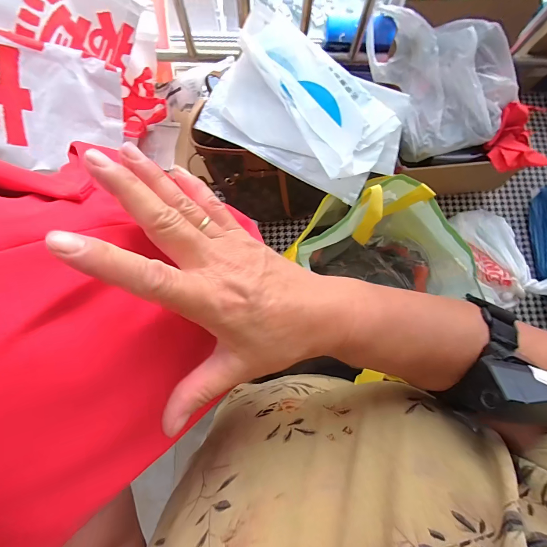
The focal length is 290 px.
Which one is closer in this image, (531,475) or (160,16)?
(531,475)

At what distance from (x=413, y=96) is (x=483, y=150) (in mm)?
194

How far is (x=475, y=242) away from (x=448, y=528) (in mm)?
656

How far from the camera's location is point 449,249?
1.563 ft

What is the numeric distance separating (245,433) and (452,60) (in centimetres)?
73.3

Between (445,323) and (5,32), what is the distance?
2.309ft

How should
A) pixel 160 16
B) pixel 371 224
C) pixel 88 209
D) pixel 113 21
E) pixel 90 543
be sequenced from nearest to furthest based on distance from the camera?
pixel 88 209 < pixel 90 543 < pixel 371 224 < pixel 113 21 < pixel 160 16

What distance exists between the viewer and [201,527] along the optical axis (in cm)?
18.8

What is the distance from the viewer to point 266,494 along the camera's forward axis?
19.4 centimetres

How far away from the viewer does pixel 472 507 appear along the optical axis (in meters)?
0.166

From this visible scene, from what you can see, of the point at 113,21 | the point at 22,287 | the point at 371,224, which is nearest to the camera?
the point at 22,287

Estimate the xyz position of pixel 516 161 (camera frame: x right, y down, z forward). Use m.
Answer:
(0.487, -0.225, 0.593)

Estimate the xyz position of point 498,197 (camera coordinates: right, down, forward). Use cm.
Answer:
(59.5, -20.2, 78.1)

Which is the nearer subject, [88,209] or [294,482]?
[88,209]

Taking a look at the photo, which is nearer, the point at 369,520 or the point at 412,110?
the point at 369,520

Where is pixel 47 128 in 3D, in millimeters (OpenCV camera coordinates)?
(-378, -242, 482)

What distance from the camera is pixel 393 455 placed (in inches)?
7.72

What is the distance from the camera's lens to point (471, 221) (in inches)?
27.28

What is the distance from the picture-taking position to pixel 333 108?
19.10 inches

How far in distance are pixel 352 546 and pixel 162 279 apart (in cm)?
17.3

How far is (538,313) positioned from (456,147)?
46.5 cm

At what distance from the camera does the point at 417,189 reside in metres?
0.444

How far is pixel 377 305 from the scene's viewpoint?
197 mm
